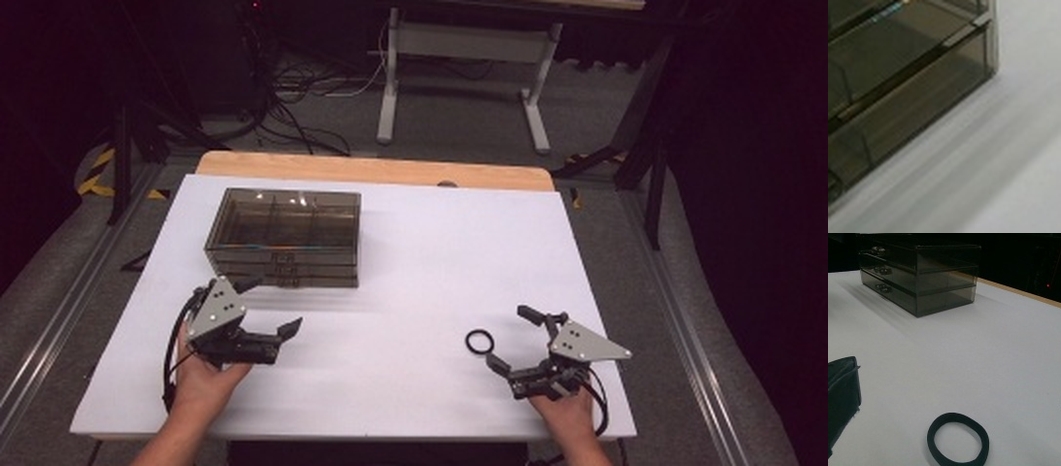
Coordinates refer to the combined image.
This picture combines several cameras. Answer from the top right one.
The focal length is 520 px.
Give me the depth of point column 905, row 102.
roughly 0.216 meters
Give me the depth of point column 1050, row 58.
roughly 0.265 meters
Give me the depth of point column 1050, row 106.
roughly 0.240 meters
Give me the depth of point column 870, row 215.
roughly 0.206 meters
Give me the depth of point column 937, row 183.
roughly 0.214 meters
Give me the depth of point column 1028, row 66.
roughly 0.262 meters
